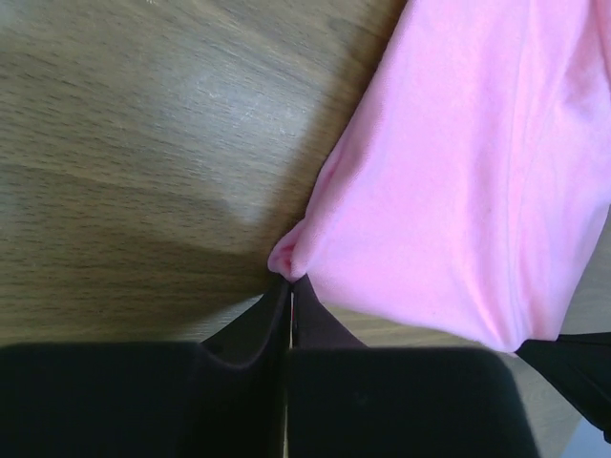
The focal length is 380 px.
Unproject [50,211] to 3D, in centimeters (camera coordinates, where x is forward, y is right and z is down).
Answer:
(10.0, -7.0, -0.6)

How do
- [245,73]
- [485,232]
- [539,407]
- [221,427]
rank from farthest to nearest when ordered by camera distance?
1. [539,407]
2. [485,232]
3. [245,73]
4. [221,427]

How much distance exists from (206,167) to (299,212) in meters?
0.04

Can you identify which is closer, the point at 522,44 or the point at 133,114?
the point at 133,114

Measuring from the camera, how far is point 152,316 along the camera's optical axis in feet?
0.42

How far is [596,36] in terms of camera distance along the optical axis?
209mm

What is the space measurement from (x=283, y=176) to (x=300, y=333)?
0.07 m

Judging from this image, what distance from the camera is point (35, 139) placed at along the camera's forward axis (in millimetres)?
93

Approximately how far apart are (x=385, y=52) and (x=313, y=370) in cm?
13.6

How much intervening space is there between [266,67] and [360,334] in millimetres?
136

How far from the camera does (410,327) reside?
0.22m

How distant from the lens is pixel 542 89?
19.7cm

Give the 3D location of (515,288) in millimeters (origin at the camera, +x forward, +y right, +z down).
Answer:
(241, 134, 36)

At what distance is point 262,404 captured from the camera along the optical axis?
0.06 metres

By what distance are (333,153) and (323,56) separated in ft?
0.11

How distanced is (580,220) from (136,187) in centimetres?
29.2

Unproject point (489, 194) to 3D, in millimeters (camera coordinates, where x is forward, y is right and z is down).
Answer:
(191, 93, -20)

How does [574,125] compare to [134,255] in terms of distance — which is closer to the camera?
[134,255]

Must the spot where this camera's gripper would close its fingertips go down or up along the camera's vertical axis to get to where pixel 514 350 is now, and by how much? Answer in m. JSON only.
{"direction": "down", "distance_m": 0.070}

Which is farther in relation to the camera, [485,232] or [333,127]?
[485,232]

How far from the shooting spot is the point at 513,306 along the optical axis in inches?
9.61

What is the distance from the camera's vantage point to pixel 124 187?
108mm

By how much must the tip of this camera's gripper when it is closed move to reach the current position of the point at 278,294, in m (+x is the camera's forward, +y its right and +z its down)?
(-0.033, -0.003, 0.000)

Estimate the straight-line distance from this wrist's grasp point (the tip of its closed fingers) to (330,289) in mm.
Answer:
19

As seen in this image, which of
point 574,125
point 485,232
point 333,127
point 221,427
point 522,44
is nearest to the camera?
point 221,427

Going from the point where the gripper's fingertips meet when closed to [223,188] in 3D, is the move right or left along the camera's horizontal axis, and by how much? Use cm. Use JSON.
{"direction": "left", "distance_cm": 2.2}

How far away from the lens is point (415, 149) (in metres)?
0.16
